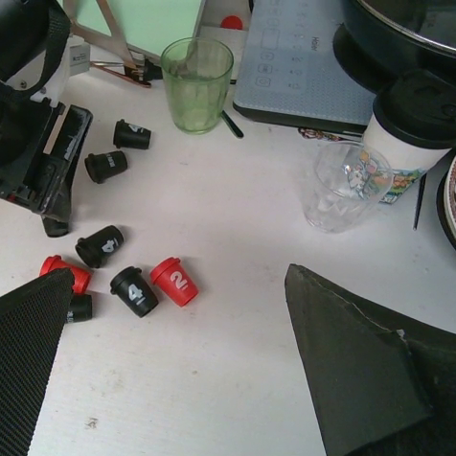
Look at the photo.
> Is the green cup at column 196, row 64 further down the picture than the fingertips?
no
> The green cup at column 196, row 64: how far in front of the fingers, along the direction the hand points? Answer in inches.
14.8 in
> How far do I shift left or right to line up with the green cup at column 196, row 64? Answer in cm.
right by 2.7 cm
